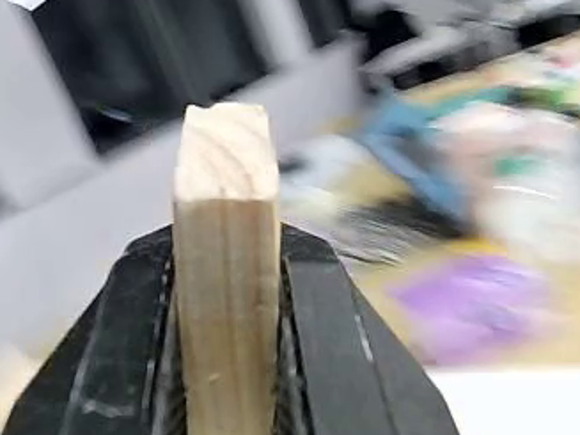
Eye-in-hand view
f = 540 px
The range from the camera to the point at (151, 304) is 7.0 cm.
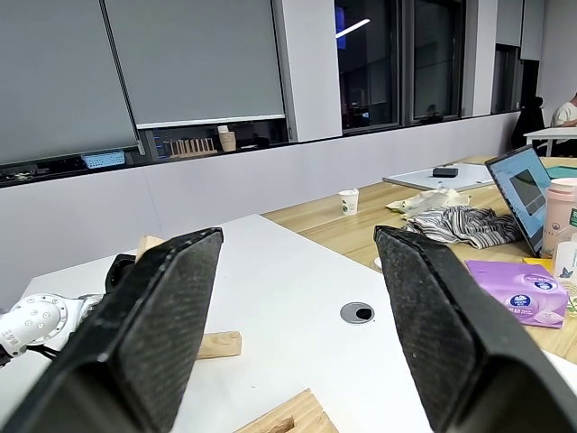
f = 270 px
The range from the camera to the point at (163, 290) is 6.3 cm.
